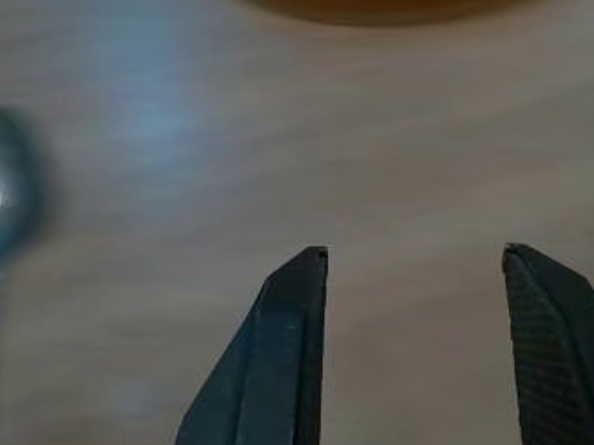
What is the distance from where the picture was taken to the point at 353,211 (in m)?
0.221

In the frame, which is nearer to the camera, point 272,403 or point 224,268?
point 272,403

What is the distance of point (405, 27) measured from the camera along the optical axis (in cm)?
31.5

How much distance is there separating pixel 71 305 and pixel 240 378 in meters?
0.133

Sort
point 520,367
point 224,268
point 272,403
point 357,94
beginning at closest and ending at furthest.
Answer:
point 272,403, point 520,367, point 224,268, point 357,94

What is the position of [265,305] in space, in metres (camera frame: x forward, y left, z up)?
(0.087, 0.004, -0.010)

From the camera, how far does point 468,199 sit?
0.223 meters

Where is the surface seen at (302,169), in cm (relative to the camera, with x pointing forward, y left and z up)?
(24.0, -0.2, 1.8)

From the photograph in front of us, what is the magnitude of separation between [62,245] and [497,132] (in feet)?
0.487

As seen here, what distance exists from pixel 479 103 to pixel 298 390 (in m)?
0.209

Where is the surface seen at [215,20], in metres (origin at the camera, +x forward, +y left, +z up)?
(0.337, 0.039, 0.096)

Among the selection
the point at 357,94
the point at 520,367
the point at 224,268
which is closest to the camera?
the point at 520,367

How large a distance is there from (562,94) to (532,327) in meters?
0.197

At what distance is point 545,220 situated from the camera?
0.213 meters

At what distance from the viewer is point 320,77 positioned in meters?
0.288

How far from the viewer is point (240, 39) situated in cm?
32.1

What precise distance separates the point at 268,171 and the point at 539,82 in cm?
11.5

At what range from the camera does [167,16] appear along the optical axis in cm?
34.3

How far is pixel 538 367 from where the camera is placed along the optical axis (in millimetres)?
89

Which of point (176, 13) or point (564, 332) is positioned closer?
point (564, 332)

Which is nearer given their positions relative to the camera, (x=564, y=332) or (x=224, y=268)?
(x=564, y=332)

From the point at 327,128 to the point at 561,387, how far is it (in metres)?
0.187

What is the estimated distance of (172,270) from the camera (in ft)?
0.676
